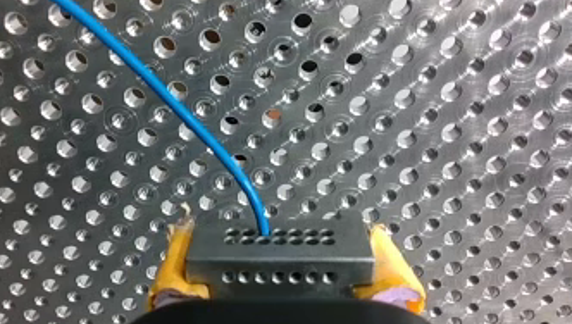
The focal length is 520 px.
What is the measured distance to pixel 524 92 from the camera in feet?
0.768

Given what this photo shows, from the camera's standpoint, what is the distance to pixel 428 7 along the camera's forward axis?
0.217 metres

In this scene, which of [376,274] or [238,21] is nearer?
[376,274]

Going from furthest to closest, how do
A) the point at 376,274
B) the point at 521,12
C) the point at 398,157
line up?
the point at 398,157 → the point at 521,12 → the point at 376,274

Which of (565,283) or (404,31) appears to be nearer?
(404,31)

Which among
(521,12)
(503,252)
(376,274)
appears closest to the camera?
(376,274)

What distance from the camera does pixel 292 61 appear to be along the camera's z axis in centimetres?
22.8

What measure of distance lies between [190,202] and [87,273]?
7.8 cm

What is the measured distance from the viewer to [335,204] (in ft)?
0.860

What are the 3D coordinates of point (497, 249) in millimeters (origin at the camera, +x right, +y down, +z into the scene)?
(110, 46, 274)

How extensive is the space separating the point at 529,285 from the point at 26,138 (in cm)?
27.2

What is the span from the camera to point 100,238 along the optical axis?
273 millimetres

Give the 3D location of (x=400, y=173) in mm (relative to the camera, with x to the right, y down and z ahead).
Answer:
(56, 6, 254)

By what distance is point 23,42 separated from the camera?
8.83 inches

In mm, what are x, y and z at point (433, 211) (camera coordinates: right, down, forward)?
(74, 25, 263)

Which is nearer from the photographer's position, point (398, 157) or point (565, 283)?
point (398, 157)

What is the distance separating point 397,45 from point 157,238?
0.155 m

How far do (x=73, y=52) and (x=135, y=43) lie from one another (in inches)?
1.11

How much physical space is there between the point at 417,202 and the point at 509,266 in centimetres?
6.6

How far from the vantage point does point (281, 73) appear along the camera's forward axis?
23.0 centimetres

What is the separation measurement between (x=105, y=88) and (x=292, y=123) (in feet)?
0.282

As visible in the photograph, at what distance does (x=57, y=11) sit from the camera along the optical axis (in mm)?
219

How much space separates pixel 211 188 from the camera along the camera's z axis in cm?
25.8
